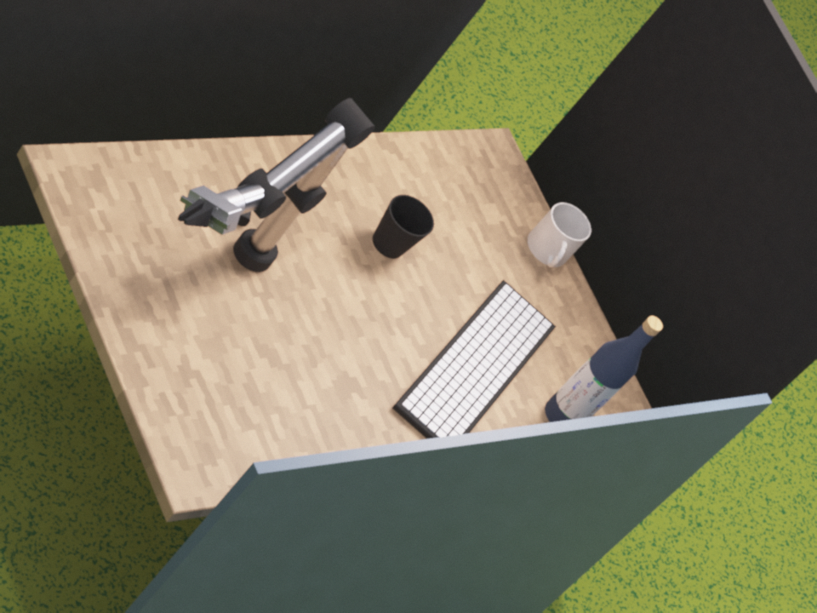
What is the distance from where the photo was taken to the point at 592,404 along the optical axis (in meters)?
4.329

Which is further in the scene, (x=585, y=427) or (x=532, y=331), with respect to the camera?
(x=532, y=331)

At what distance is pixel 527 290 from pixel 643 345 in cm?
38.5

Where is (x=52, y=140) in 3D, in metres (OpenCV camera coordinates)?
(-0.672, -0.312, 4.644)

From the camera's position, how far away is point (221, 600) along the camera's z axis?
4050 millimetres

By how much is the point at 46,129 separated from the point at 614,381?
1177 mm

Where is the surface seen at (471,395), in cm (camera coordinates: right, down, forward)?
(11.1, 15.6, 431.1)

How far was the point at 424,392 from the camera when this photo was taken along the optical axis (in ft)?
13.960

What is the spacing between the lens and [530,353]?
444.8 cm

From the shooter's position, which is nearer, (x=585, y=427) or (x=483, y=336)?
(x=585, y=427)

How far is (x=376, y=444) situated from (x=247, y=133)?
39.18 inches

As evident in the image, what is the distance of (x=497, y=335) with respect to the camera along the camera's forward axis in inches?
174.33

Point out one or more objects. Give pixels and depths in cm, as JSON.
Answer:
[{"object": "cup", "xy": [402, 226], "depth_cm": 445.3}, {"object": "bottle", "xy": [601, 375], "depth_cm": 427.9}]

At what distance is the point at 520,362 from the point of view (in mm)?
4417

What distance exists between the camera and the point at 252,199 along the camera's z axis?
12.786 feet

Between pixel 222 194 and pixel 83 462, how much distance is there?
37.02 inches

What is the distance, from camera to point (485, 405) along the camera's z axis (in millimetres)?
4314

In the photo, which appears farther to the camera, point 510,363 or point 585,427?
point 510,363
